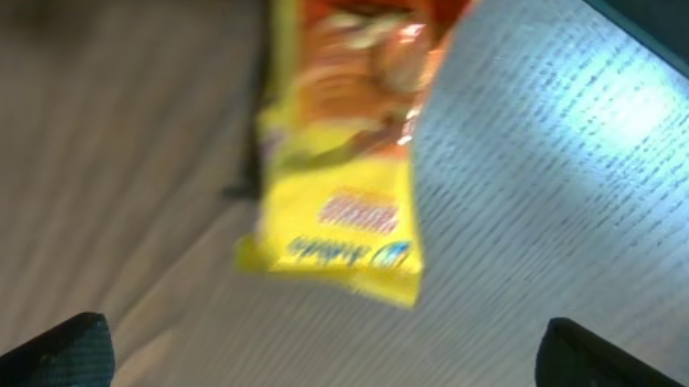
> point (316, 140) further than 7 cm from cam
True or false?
True.
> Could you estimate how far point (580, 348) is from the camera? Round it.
8 cm.
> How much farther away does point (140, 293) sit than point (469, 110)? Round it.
4 cm.
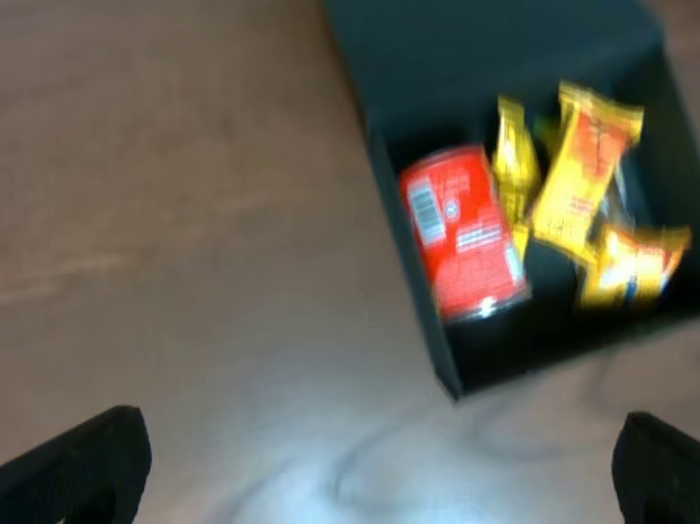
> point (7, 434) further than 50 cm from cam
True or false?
False.
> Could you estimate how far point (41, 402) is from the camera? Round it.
39 cm.
